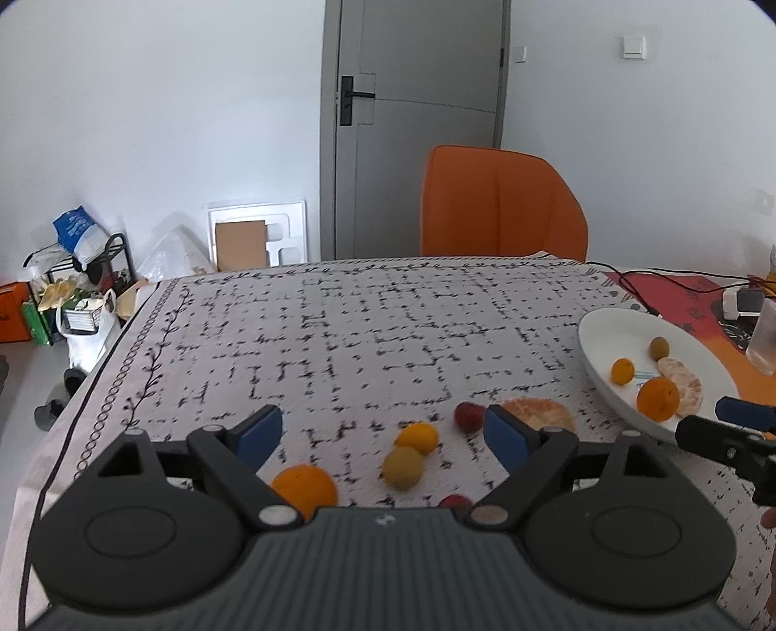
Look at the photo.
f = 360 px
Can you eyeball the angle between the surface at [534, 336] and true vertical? Around 90 degrees.
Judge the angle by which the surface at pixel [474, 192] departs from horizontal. Around 67 degrees.
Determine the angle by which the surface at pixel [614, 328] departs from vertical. Around 53 degrees.
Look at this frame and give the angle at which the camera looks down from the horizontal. Around 32 degrees.
